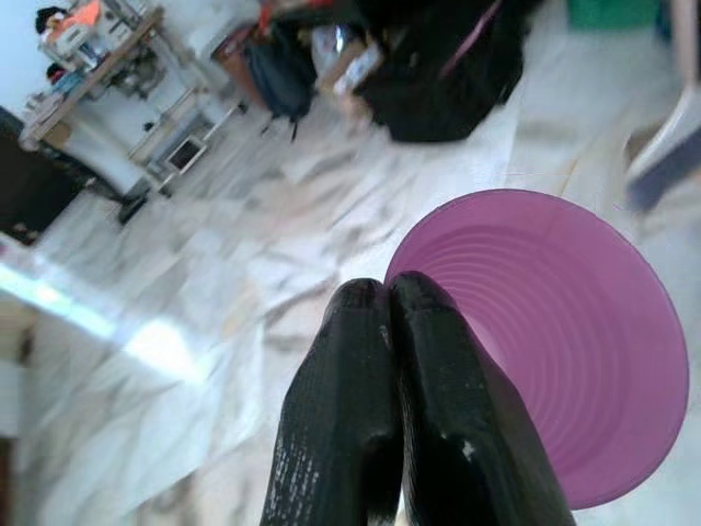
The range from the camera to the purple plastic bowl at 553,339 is 14.4 centimetres.
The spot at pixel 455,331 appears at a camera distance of 6.9 centimetres.
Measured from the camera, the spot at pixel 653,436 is 11.0 centimetres away.
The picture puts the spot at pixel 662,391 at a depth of 11.3 centimetres.
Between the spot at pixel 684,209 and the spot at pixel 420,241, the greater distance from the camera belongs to the spot at pixel 684,209.
